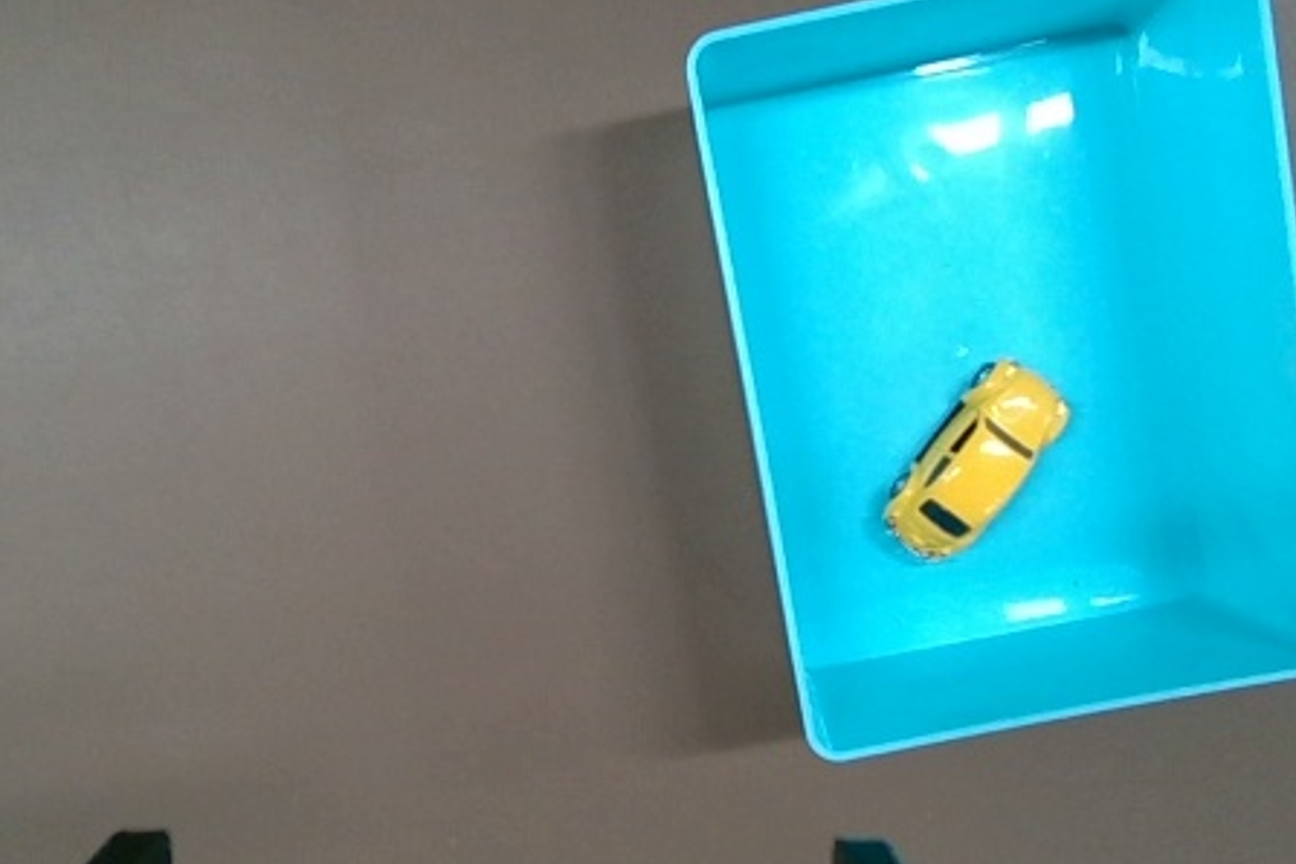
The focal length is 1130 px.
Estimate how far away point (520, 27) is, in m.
0.564
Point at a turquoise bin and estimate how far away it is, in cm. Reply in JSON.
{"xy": [1027, 163], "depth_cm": 56.7}
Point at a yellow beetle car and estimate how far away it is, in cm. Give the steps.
Location: (975, 465)
Edges: (910, 546), (1039, 378)
Size in the image = sqrt((1039 - 910)**2 + (546 - 378)**2) = 212 px
Actual size ~ 10.5 cm
Depth = focal length * actual size / size in the image = 1130 * 10.5 / 212 = 56.0 cm
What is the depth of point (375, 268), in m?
0.579
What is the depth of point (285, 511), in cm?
59.4
